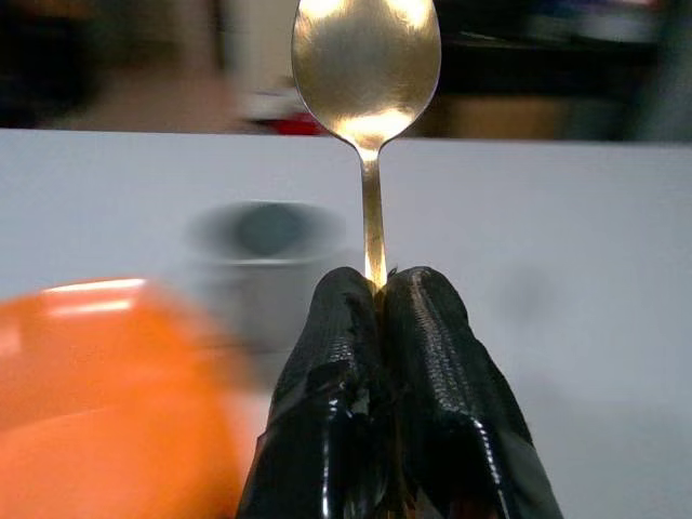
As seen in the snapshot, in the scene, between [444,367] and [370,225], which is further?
[370,225]

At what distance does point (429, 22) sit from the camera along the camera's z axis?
13.2cm

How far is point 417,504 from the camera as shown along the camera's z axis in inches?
2.51

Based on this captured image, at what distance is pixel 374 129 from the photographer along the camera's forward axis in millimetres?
121

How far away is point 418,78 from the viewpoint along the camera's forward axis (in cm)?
12.8

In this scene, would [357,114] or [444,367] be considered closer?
[444,367]

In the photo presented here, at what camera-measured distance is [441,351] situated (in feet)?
0.218

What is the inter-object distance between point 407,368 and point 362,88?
0.087 meters

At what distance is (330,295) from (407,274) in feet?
0.065

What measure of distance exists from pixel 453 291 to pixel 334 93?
0.224 feet

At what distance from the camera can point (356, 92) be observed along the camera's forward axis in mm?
125

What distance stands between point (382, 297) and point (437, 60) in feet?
0.259

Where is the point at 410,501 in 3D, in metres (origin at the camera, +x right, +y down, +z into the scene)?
(0.010, 0.037, 0.065)

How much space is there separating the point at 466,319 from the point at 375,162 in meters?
0.054

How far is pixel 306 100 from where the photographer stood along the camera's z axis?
123 millimetres

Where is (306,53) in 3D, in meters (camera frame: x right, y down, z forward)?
(-0.011, -0.057, 0.124)

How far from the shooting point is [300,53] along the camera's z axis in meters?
0.124

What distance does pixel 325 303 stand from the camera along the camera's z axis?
81 millimetres

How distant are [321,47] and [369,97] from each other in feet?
0.065

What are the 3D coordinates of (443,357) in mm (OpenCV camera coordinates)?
(15, 15, 65)
